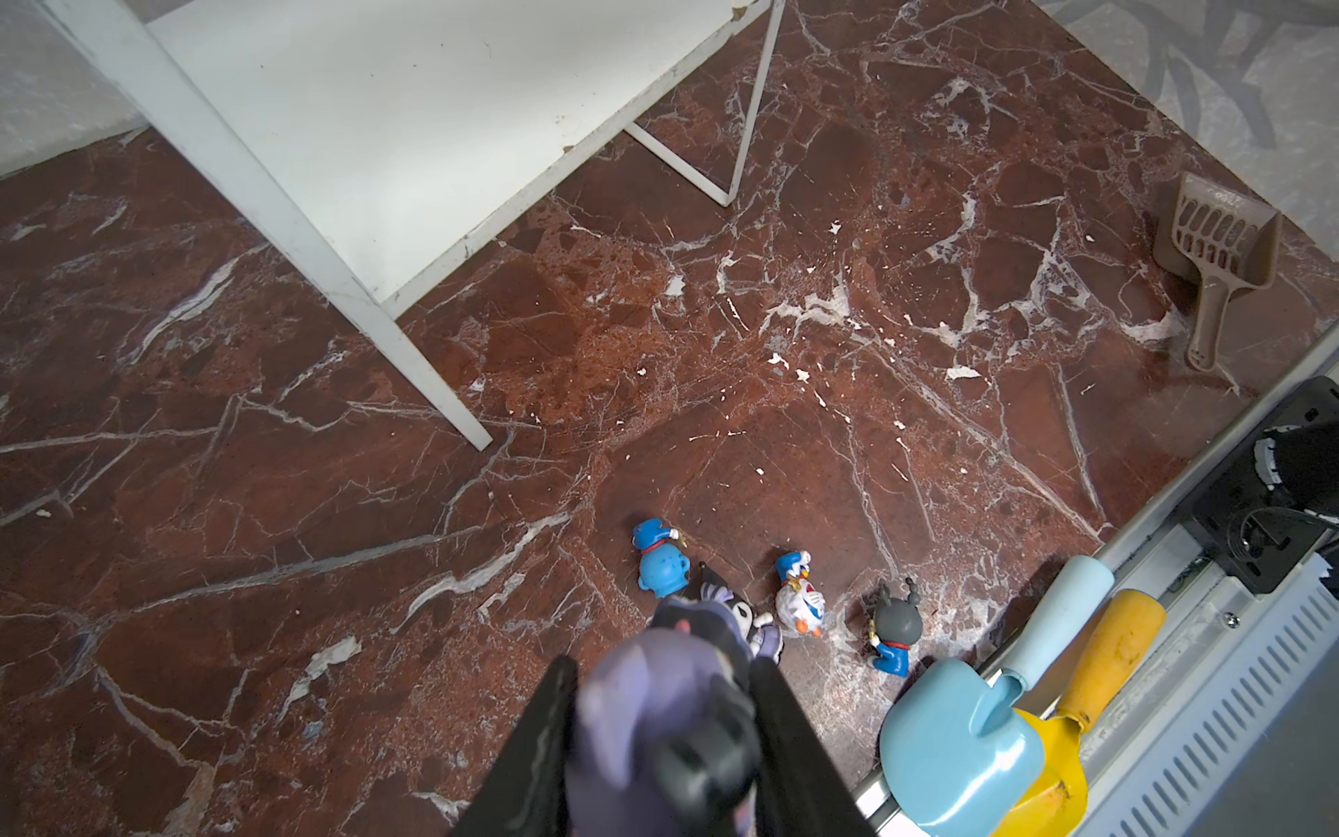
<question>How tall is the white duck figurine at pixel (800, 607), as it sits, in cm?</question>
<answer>3.2 cm.</answer>
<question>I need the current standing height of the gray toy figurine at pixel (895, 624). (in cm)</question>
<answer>2.7 cm.</answer>
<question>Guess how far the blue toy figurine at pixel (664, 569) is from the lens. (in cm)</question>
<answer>29.5 cm.</answer>
